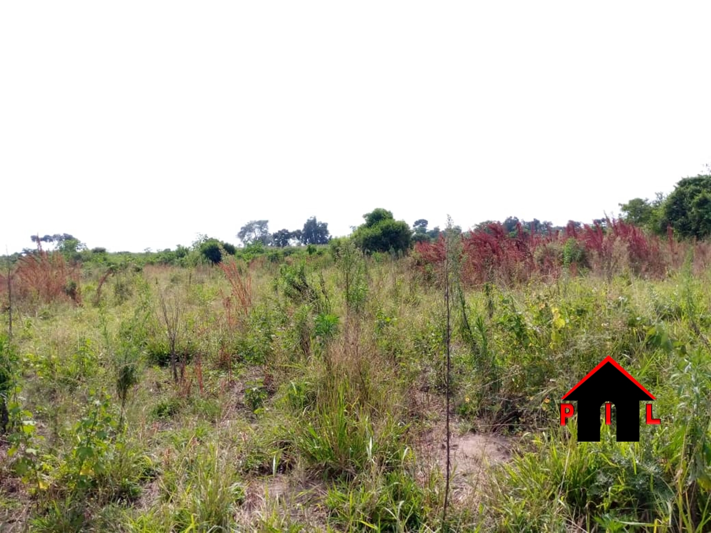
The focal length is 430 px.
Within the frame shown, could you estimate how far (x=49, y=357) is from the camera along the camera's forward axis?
12.3 ft

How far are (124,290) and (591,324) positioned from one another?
8.53 m

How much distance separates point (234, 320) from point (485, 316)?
2.76 m

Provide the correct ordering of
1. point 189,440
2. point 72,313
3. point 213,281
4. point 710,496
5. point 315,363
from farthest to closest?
point 213,281 > point 72,313 > point 315,363 > point 189,440 > point 710,496

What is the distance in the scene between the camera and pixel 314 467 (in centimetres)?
238

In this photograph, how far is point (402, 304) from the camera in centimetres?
508

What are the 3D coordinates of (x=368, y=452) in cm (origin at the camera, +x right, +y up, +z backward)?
(7, -97, -225)

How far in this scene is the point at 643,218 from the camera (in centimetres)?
1600

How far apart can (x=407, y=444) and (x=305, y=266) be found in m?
3.52

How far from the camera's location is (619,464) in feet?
6.41

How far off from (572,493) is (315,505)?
3.99 feet

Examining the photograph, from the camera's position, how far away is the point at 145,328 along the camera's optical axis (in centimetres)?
499

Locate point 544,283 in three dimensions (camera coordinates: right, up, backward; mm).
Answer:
(2180, -197, -4949)

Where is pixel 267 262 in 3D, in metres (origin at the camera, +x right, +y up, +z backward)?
(-2.28, 0.11, -11.15)

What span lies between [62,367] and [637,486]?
4054mm

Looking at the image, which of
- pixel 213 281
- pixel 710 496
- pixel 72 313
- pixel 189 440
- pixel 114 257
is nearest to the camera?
pixel 710 496

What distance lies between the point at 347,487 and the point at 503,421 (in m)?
1.19

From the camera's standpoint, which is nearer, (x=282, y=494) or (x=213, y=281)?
(x=282, y=494)

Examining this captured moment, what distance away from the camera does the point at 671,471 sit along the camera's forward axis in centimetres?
188

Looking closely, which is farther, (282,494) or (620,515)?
(282,494)

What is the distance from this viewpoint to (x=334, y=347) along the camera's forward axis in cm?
305

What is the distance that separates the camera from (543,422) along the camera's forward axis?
262cm

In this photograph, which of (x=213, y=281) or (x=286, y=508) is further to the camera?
(x=213, y=281)
